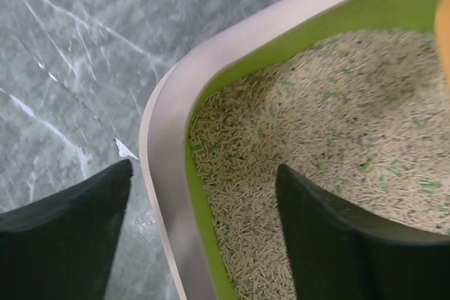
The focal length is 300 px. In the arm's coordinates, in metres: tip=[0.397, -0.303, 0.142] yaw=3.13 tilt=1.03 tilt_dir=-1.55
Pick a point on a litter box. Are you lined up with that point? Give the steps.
Litter box: pixel (247, 47)
Going straight down, the gripper lands at: (216, 173)
Gap right in the image ≈ 0.021 m
Gap up in the image ≈ 0.051 m
Image right, in the arm's axes = (cos(yaw), sin(yaw)) = (cos(3.13), sin(3.13)) = (-1.000, 0.012)
Image up, in the arm's axes = (-sin(yaw), cos(yaw)) = (-0.012, -1.000)
Move = gap right × image right + gap up × image up = 0.021 × (-1.000, 0.012) + 0.051 × (-0.012, -1.000) = (-0.022, -0.051) m
New position = tip + move = (0.397, -0.303) + (-0.022, -0.051) = (0.375, -0.354) m
Distance to move = √((-0.022)² + (-0.051)²) = 0.056 m
Lined up (within 0.02 m)? 0.056 ≥ 0.02, so no
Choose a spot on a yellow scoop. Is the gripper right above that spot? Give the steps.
Yellow scoop: pixel (448, 13)
Going straight down, the gripper lands at: (216, 173)
Gap right in the image ≈ 0.086 m
Gap up in the image ≈ 0.050 m
Image right, in the arm's axes = (cos(yaw), sin(yaw)) = (cos(3.13), sin(3.13)) = (-1.000, 0.012)
Image up, in the arm's axes = (-sin(yaw), cos(yaw)) = (-0.012, -1.000)
Move = gap right × image right + gap up × image up = 0.086 × (-1.000, 0.012) + 0.050 × (-0.012, -1.000) = (-0.087, -0.049) m
New position = tip + move = (0.397, -0.303) + (-0.087, -0.049) = (0.310, -0.352) m
Distance to move = √((-0.087)² + (-0.049)²) = 0.100 m
Lined up (within 0.02 m)? 0.100 ≥ 0.02, so no
